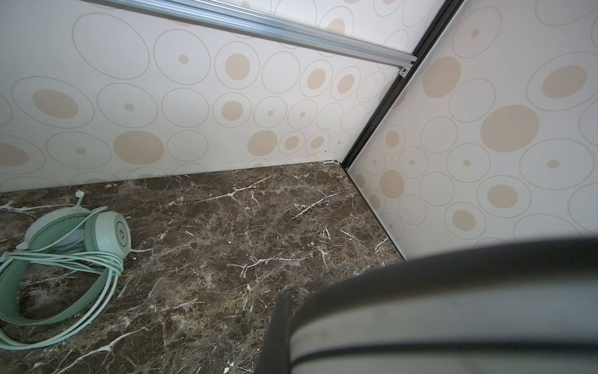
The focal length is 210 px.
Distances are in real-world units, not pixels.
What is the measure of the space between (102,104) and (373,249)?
80.0cm

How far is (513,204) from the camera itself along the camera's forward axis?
523mm

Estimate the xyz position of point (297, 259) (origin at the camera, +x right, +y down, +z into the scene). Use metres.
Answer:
(0.004, 0.193, 0.598)

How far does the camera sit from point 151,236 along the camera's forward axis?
1.674 feet

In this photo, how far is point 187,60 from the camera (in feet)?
1.43

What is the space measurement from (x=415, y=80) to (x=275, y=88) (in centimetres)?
47.3

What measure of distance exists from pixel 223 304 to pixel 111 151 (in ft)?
1.44

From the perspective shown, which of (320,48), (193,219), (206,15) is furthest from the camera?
(193,219)

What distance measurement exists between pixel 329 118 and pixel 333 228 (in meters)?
0.36

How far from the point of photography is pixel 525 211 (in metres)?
0.51

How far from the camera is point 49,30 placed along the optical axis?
0.33 meters

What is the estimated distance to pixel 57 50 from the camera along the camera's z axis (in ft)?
1.14

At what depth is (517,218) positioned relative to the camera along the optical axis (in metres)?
0.52

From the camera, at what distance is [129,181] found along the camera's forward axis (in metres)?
0.57

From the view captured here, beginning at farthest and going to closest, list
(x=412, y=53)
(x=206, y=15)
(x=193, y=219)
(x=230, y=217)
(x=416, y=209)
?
1. (x=416, y=209)
2. (x=412, y=53)
3. (x=230, y=217)
4. (x=193, y=219)
5. (x=206, y=15)

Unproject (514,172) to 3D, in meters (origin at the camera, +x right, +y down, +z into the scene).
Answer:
(0.538, -0.033, 0.515)

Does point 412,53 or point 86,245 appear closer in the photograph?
point 86,245

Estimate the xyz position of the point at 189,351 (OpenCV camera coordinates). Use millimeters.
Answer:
(-209, 301, 410)

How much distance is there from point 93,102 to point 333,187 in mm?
707

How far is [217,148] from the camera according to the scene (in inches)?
25.08

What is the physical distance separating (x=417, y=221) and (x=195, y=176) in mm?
760

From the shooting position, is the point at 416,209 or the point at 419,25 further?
the point at 416,209

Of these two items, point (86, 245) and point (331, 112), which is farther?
point (331, 112)
